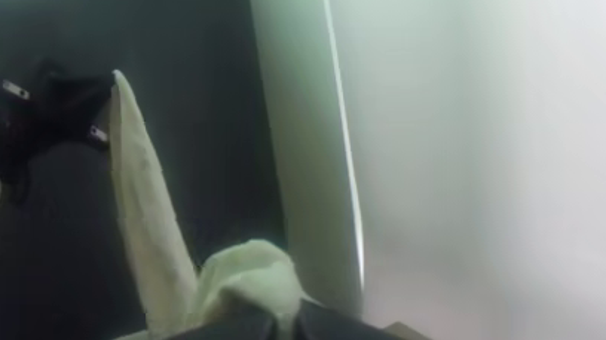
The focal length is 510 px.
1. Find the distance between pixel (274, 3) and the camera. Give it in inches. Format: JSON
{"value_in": 67.4}
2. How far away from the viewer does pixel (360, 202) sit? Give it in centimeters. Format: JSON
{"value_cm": 152.3}
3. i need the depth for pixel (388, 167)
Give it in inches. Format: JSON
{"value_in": 53.2}
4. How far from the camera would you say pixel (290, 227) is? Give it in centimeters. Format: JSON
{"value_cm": 206.4}
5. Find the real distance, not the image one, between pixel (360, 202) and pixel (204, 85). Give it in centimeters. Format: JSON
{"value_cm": 76.3}
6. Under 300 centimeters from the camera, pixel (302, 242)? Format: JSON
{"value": true}
